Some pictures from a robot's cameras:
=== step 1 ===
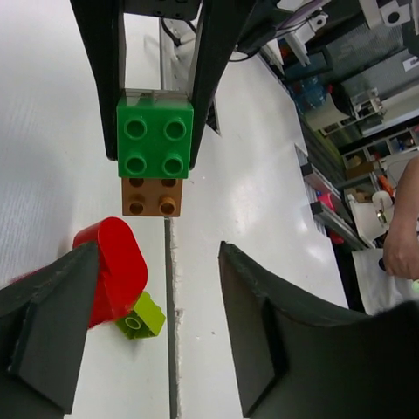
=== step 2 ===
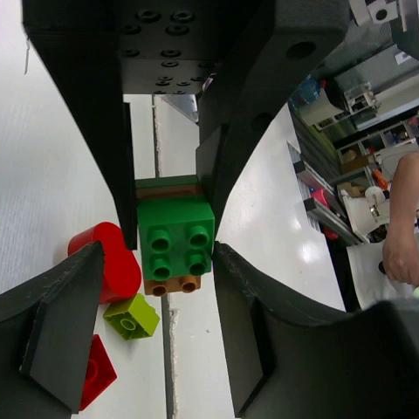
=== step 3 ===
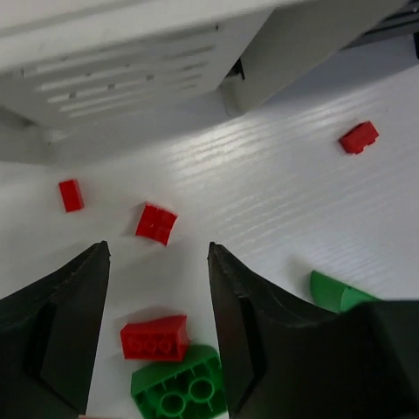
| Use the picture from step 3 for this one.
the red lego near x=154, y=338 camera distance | 17.4 cm |
